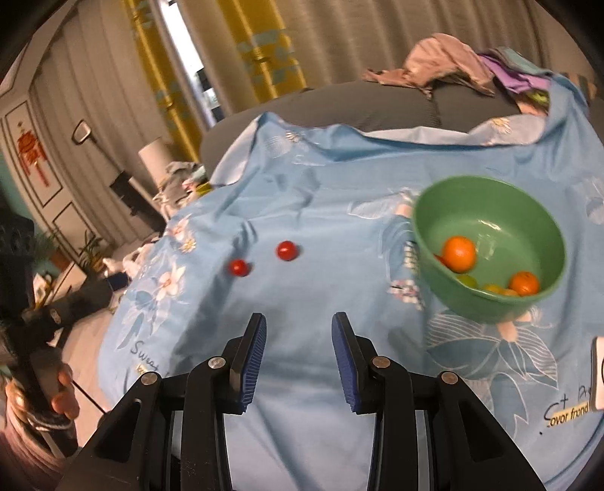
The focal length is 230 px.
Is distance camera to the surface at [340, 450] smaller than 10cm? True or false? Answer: false
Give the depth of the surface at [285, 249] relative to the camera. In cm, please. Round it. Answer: 35cm
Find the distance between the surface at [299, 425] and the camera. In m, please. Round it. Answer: 0.18m
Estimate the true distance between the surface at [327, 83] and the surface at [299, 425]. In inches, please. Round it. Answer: 44in
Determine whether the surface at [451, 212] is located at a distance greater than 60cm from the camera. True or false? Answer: false
